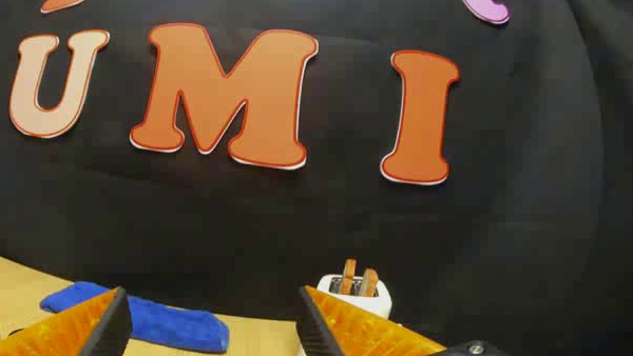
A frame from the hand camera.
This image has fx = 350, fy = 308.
The camera is separated from the point at (x=191, y=213) by 63.3 cm.
From the viewpoint of this photo, the point at (x=381, y=7) is 65.8 cm away.
The point at (x=2, y=175) lies at roughly 55.4 cm from the camera.
From the viewpoint of this photo, the point at (x=138, y=298) is 59.9 cm away.
The depth at the point at (x=252, y=280) is 66.5 cm.
The image puts the point at (x=300, y=130) at a depth of 63.6 cm.
The point at (x=418, y=67) sits 63.6 cm from the camera.
